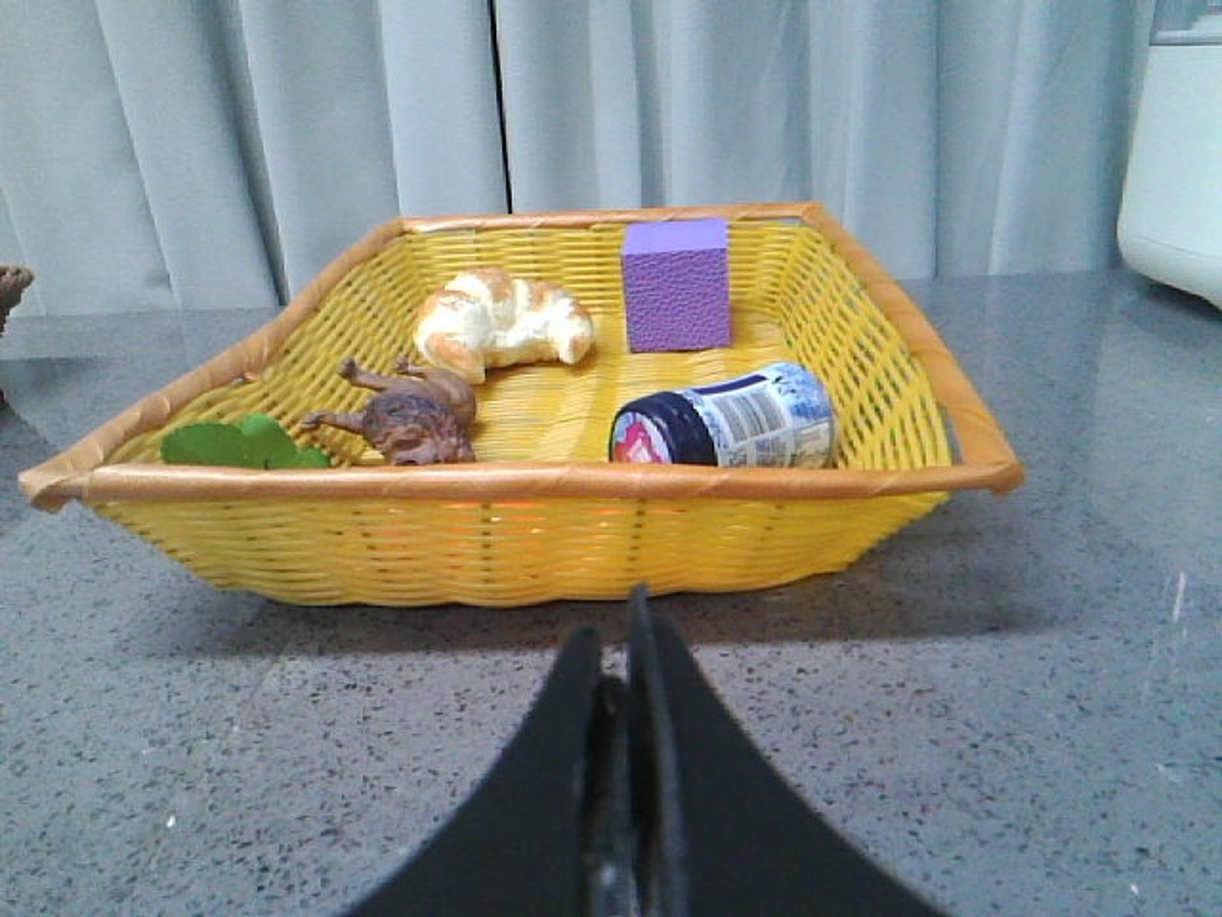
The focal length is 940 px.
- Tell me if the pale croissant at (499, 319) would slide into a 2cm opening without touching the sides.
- No
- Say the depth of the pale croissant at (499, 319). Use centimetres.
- 51.9cm
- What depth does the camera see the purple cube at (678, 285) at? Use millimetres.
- 526mm
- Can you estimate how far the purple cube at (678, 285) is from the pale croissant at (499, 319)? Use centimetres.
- 10.2cm
